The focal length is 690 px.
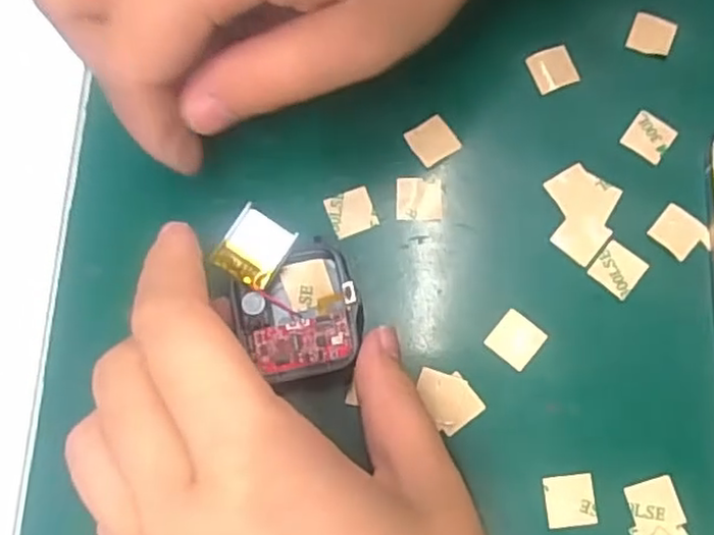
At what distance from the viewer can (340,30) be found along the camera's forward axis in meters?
0.19

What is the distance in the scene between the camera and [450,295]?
227mm

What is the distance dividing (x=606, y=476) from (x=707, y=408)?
0.128 ft

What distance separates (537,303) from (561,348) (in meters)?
0.02

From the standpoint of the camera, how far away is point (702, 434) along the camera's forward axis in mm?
204

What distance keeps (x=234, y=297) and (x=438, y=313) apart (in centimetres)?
6.5

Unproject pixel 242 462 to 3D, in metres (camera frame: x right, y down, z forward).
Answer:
(-0.024, 0.042, 0.148)

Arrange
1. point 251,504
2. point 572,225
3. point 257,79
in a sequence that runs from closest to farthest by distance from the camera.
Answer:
point 251,504, point 257,79, point 572,225

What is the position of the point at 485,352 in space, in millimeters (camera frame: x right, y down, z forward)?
(41, 28, 220)

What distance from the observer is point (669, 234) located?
225 mm

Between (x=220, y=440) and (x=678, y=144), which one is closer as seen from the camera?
(x=220, y=440)

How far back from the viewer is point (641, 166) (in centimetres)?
23.4

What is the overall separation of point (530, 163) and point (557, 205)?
0.058 feet

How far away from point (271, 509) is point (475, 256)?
0.381ft

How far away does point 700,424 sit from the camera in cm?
20.5

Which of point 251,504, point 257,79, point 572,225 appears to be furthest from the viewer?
point 572,225

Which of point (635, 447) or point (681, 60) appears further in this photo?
point (681, 60)

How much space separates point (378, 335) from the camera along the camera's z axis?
0.696ft

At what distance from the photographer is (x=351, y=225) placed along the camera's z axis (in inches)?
9.30

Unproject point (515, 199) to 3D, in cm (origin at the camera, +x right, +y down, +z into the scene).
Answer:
(5.4, -2.3, 23.4)

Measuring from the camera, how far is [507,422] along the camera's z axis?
0.21 metres

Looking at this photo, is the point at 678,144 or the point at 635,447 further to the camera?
the point at 678,144

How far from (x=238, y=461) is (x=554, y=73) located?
0.17m
